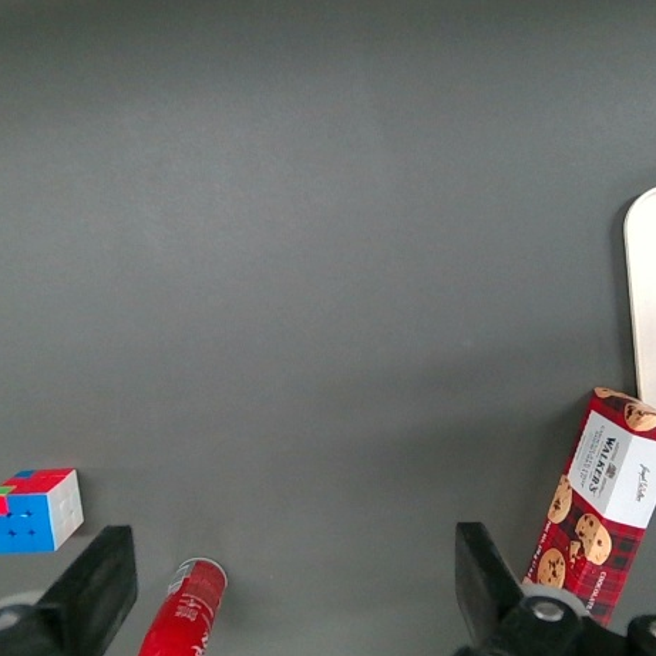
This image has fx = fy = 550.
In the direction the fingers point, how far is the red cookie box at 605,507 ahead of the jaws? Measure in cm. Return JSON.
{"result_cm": 27.1}
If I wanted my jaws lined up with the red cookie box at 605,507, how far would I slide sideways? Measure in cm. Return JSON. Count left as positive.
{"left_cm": -23.9}
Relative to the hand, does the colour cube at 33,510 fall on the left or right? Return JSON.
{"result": "left"}
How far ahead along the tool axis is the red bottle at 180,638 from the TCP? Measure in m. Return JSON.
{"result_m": 0.216}
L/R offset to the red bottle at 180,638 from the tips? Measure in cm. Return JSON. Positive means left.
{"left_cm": 9.9}
